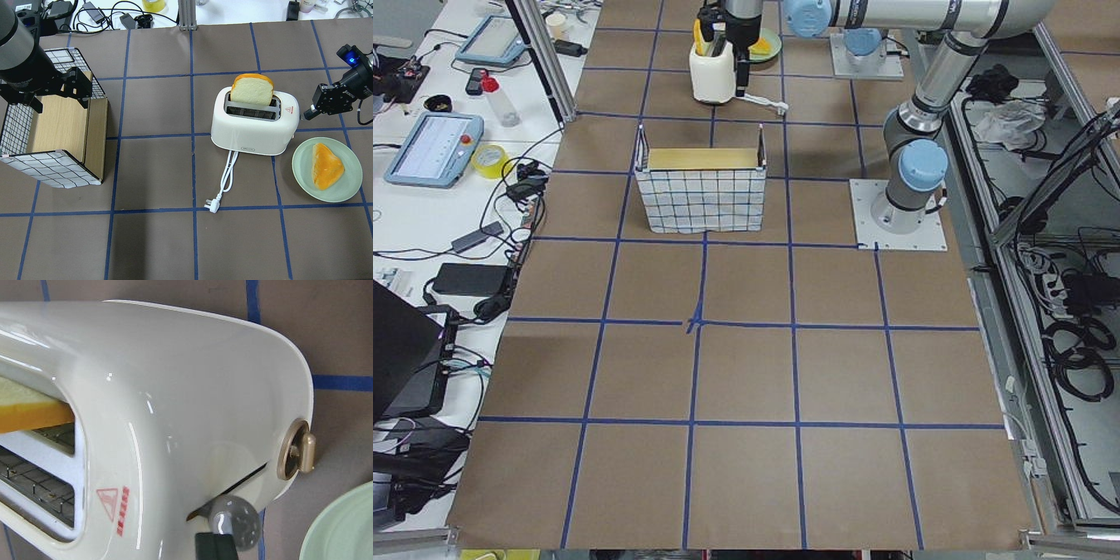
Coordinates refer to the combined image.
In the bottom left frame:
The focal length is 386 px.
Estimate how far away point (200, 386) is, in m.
0.167
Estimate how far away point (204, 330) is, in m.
0.221
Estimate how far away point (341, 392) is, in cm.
25.6
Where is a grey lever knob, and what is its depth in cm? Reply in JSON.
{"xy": [234, 519], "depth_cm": 15.4}
